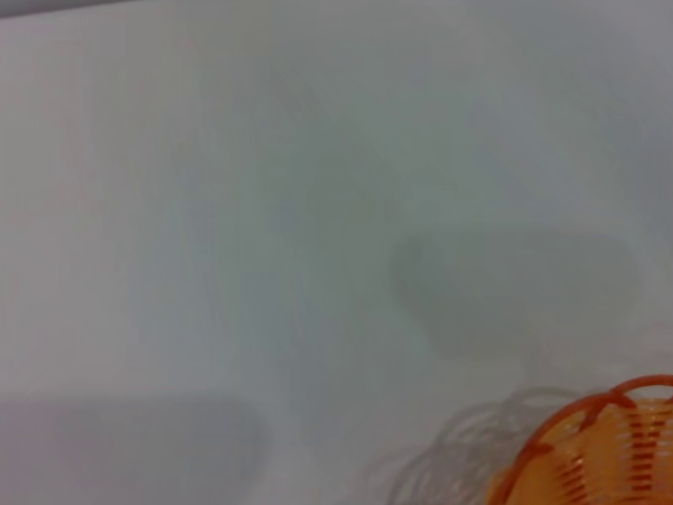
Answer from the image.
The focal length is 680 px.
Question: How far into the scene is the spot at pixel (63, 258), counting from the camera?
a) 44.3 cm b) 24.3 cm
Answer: b)

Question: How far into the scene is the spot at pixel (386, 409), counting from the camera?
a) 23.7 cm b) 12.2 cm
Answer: a)

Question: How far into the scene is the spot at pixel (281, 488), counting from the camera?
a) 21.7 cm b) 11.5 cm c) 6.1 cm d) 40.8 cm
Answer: a)

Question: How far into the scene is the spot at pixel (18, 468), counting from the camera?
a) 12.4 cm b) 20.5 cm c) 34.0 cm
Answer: b)

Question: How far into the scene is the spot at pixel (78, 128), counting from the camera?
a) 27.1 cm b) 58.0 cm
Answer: a)

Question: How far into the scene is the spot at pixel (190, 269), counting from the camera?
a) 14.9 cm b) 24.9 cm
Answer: b)

